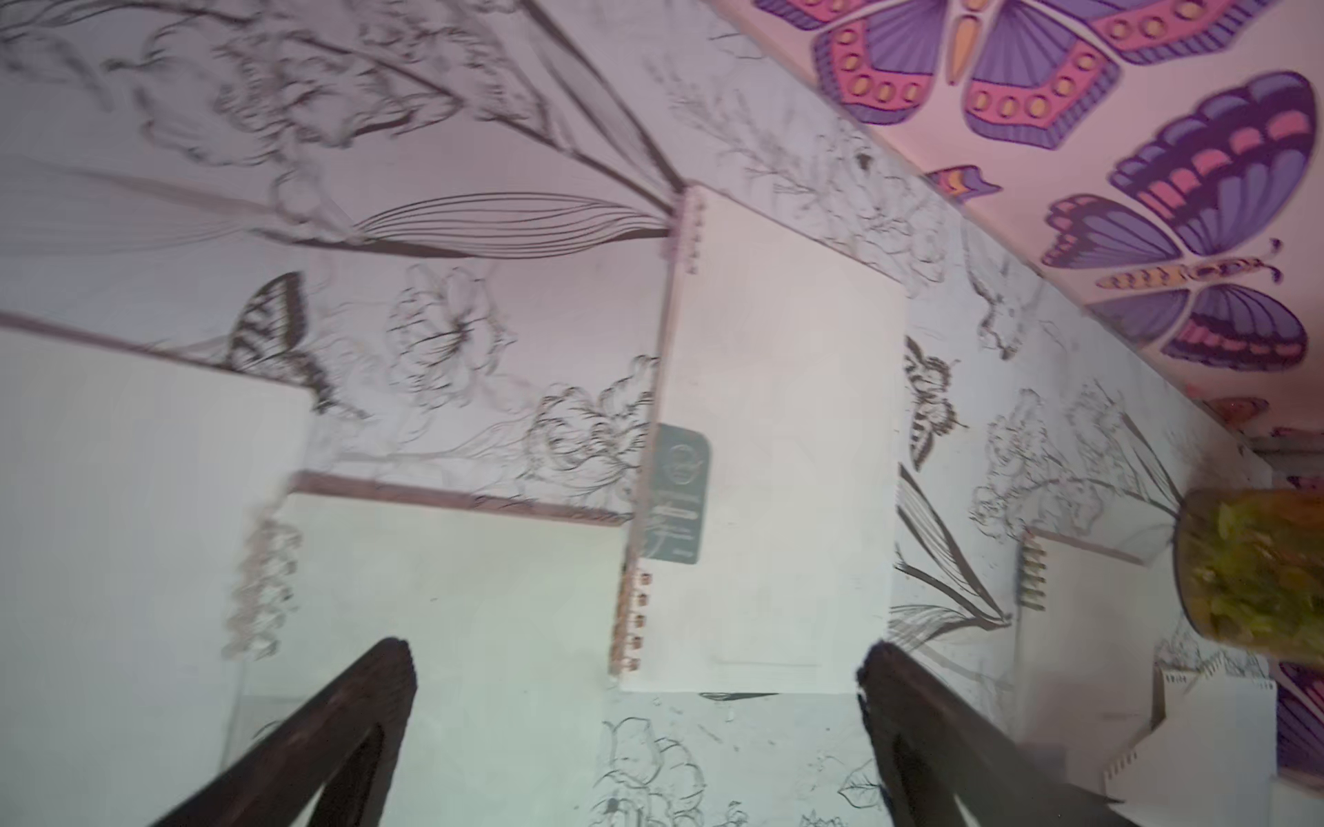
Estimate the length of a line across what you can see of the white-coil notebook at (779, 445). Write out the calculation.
Actual size ≈ 26.4 cm
Edge pixels: (741, 691), (811, 240)
Size in the image = sqrt((811 - 741)^2 + (691 - 240)^2) = 456 px
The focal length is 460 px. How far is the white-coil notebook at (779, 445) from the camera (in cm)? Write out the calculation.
Distance = focal length * actual size / size in the image = 460 * 26.4 / 456 = 26.6 cm
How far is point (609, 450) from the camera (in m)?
0.247
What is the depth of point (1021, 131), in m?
0.336
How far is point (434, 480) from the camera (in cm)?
21.3
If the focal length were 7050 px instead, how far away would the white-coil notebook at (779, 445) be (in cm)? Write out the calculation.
Distance = focal length * actual size / size in the image = 7050 * 26.4 / 456 = 408.2 cm
